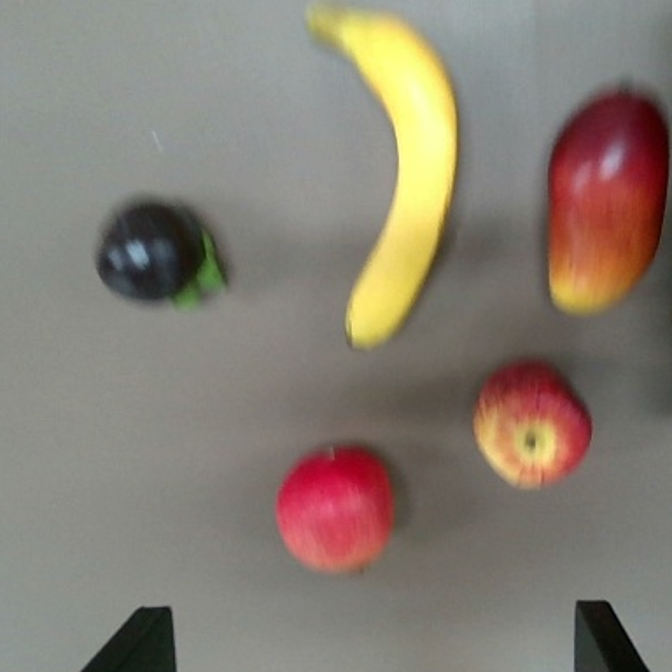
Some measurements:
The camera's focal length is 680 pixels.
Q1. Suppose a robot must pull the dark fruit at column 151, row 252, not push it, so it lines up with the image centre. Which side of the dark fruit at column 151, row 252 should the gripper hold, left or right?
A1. Right.

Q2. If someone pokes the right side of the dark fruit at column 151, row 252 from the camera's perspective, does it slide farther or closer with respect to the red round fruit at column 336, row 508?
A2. Farther.

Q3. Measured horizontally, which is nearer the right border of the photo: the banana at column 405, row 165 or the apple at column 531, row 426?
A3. The apple.

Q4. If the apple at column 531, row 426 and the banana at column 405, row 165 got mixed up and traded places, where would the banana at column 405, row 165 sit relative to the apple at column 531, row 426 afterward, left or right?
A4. Right.

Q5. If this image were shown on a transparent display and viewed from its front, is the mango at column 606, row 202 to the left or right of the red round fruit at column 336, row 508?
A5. Right.

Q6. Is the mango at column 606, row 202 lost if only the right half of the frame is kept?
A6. No.

